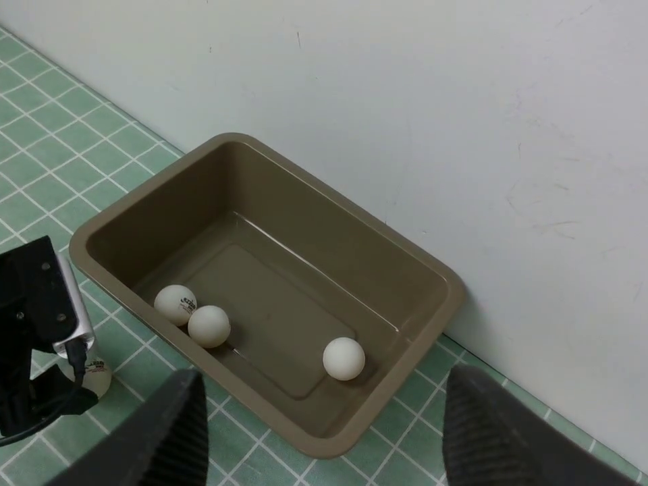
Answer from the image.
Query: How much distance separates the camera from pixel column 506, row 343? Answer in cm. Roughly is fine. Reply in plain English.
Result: In camera coordinates, pixel column 506, row 343 has a depth of 60 centimetres.
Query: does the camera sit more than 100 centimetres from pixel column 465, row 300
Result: No.
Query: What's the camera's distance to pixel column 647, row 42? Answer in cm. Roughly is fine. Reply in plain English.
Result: The estimated depth of pixel column 647, row 42 from the camera is 37 centimetres.
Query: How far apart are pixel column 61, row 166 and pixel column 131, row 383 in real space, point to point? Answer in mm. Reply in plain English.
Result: Straight-line distance, pixel column 61, row 166 to pixel column 131, row 383: 290 millimetres.
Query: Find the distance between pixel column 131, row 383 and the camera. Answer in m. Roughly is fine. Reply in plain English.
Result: Seen from the camera, pixel column 131, row 383 lies at a depth of 0.55 metres.
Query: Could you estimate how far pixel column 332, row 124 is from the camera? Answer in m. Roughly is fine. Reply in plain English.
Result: The range from the camera to pixel column 332, row 124 is 0.57 metres.
